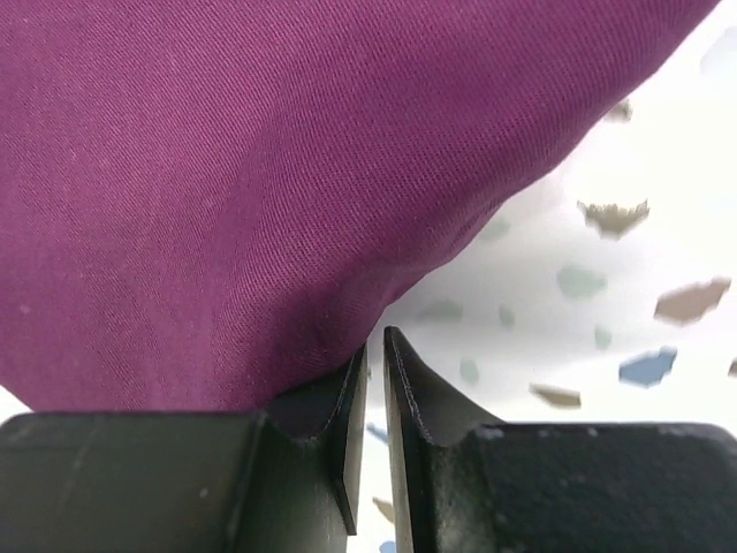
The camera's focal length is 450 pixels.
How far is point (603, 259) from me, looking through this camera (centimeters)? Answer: approximately 14.0 centimeters
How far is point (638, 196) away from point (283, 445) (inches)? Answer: approximately 5.1 inches
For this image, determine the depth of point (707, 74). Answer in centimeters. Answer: approximately 11.5 centimeters
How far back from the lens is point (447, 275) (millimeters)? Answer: approximately 155 millimeters
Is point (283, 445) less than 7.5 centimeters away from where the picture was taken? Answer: yes
